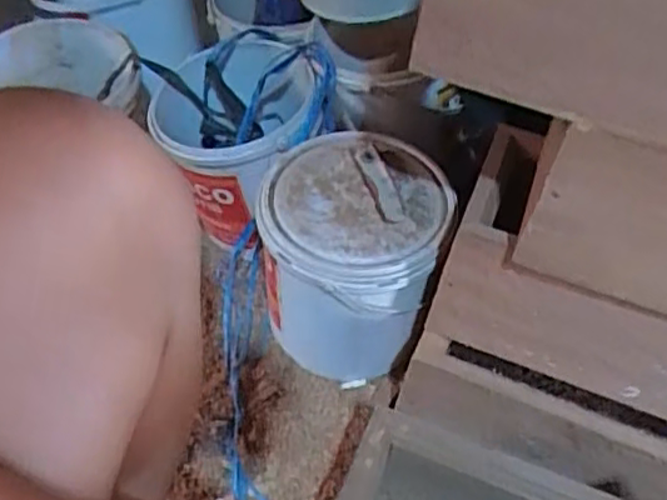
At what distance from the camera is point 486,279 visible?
20.97 inches

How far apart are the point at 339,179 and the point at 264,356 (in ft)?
0.685

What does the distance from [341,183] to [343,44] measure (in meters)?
0.170

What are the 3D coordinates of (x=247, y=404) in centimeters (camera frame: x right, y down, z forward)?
(-8.3, 15.0, 70.1)

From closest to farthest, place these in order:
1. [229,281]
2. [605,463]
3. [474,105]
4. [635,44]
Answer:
[635,44], [605,463], [474,105], [229,281]

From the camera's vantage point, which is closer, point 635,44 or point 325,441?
point 635,44

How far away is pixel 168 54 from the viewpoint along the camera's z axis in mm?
845

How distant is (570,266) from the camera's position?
19.16 inches

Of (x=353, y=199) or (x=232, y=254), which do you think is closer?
(x=353, y=199)

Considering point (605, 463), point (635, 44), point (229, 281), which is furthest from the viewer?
point (229, 281)

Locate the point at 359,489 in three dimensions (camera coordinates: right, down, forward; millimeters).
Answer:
(20, 178, 535)

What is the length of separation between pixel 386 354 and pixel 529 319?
187 mm

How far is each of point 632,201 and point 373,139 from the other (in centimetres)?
26.6

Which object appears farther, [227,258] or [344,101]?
[227,258]

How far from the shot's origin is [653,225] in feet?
1.424

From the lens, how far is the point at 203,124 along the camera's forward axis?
80.1cm

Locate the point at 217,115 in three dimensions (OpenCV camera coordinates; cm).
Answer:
(-12.6, -14.6, 78.7)

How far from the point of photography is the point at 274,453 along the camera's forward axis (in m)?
0.677

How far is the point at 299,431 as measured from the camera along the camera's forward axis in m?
0.685

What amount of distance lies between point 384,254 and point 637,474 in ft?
0.886

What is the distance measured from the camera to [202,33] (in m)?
0.830

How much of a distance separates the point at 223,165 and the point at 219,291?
0.156m

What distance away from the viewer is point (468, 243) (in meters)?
0.520
